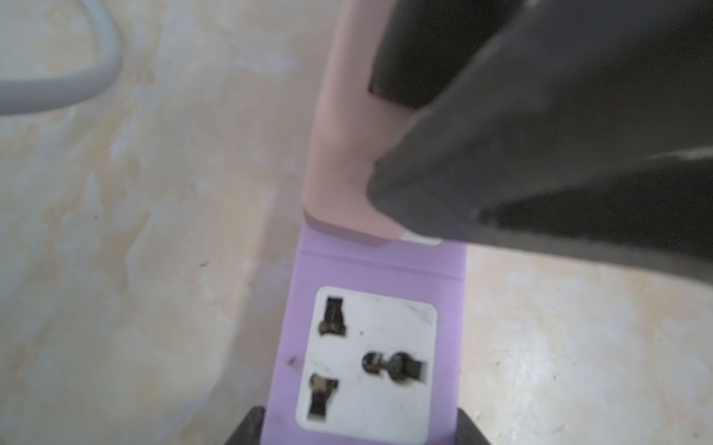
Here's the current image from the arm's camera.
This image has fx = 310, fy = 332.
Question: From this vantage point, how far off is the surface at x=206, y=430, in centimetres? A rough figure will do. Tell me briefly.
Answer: Its depth is about 9 centimeters.

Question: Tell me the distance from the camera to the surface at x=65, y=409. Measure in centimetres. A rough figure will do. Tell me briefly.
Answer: About 9 centimeters from the camera.

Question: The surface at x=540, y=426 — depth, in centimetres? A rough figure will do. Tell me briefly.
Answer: The depth is 10 centimeters.

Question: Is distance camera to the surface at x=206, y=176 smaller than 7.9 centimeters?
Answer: No.

